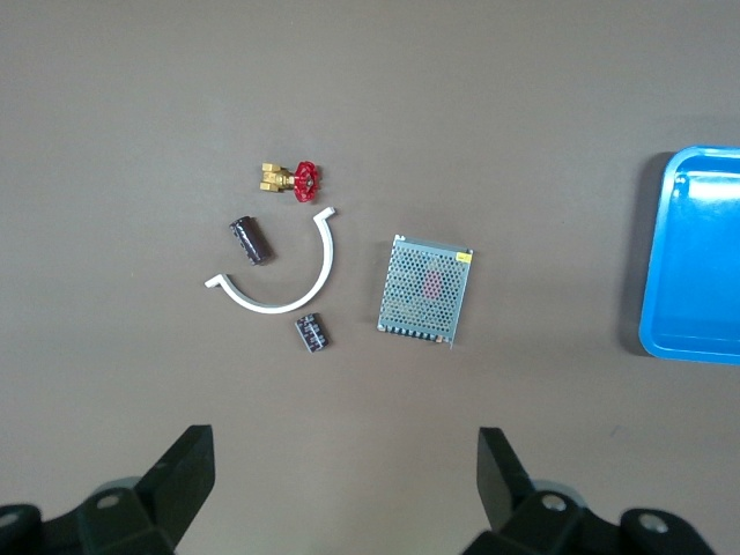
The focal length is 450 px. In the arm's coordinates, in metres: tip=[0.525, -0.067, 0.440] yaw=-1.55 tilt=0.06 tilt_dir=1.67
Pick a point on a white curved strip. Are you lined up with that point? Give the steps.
White curved strip: pixel (273, 310)
Spot straight below the gripper: (385, 300)
Offset right in the image ~ -0.150 m
Offset up in the image ~ -0.012 m
Image right, in the arm's axes = (cos(yaw), sin(yaw)) = (cos(-1.55), sin(-1.55)) = (0.021, -1.000)
Image up, in the arm's axes = (-sin(yaw), cos(yaw)) = (1.000, 0.021)
Move = offset right * image right + offset up * image up = -0.150 * (0.021, -1.000) + (-0.012) * (1.000, 0.021) = (-0.015, 0.150) m
New position = tip + move = (0.525, -0.067) + (-0.015, 0.150) = (0.510, 0.083) m
Distance to move = sqrt((-0.015)**2 + 0.150**2) = 0.151 m
Lined up (within 0.02 m)? 0.151 >= 0.02, so no
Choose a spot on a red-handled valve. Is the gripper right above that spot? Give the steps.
Red-handled valve: pixel (300, 179)
Spot straight below the gripper: (385, 300)
Offset right in the image ~ -0.102 m
Offset up in the image ~ 0.154 m
Image right, in the arm's axes = (cos(yaw), sin(yaw)) = (cos(-1.55), sin(-1.55)) = (0.021, -1.000)
Image up, in the arm's axes = (-sin(yaw), cos(yaw)) = (1.000, 0.021)
Move = offset right * image right + offset up * image up = -0.102 * (0.021, -1.000) + 0.154 * (1.000, 0.021) = (0.152, 0.105) m
New position = tip + move = (0.525, -0.067) + (0.152, 0.105) = (0.677, 0.038) m
Distance to move = sqrt(0.152**2 + 0.105**2) = 0.185 m
Lined up (within 0.02 m)? 0.185 >= 0.02, so no
